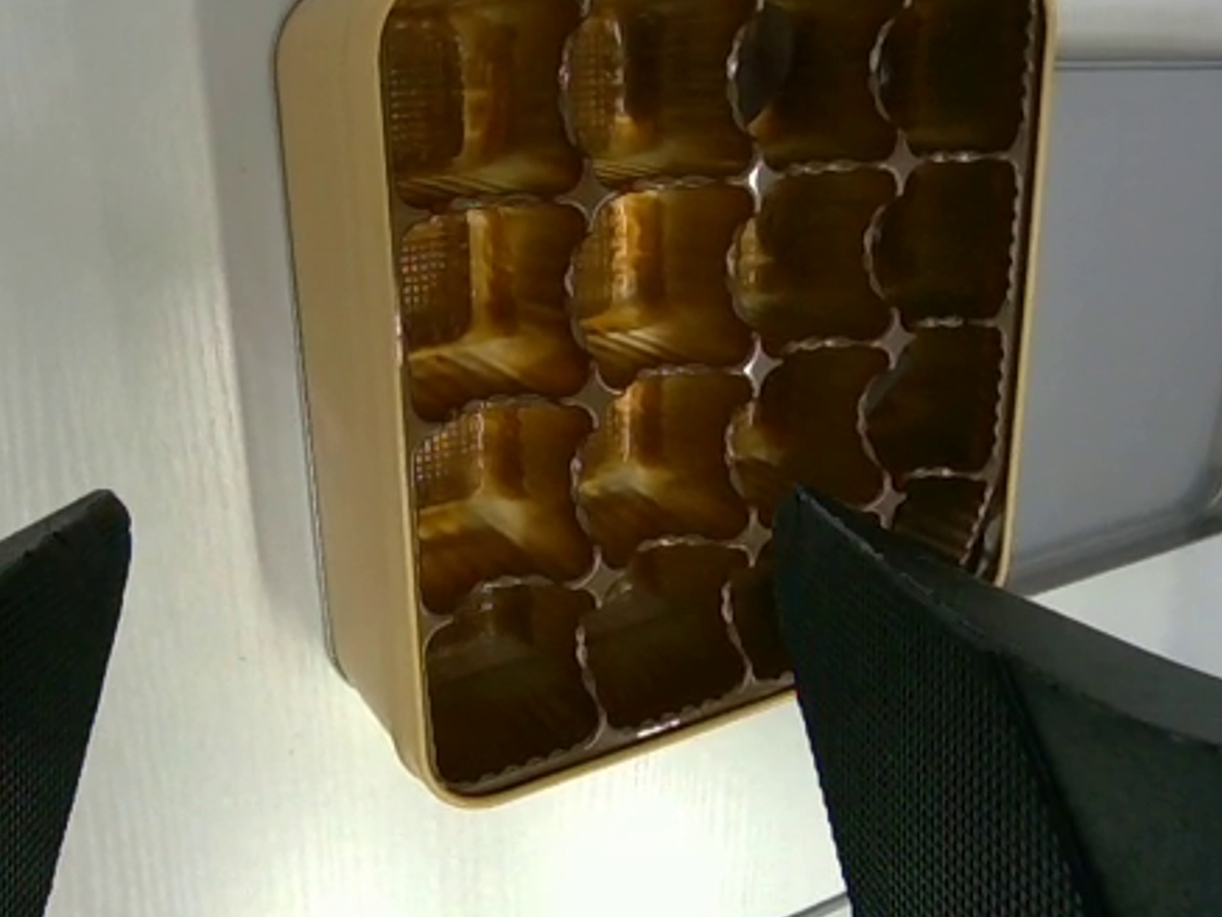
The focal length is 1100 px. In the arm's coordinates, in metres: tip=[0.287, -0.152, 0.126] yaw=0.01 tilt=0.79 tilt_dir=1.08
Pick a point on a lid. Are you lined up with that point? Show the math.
Lid: at (1164, 336)
Going straight down, the gripper lands at: (224, 355)
Gap right in the image ≈ 0.358 m
Gap up in the image ≈ -0.026 m
Image right, in the arm's axes = (cos(yaw), sin(yaw)) = (cos(0.01), sin(0.01)) = (1.000, 0.010)
Image up, in the arm's axes = (-sin(yaw), cos(yaw)) = (-0.010, 1.000)
Move = gap right × image right + gap up × image up = 0.358 × (1.000, 0.010) + (-0.026) × (-0.010, 1.000) = (0.358, -0.022) m
Target = tip + move = (0.287, -0.152) + (0.358, -0.022) = (0.645, -0.174) m
Length of the move = √(0.358² + (-0.022)²) = 0.359 m
Lined up (within 0.02 m)? 0.359 ≥ 0.02, so no
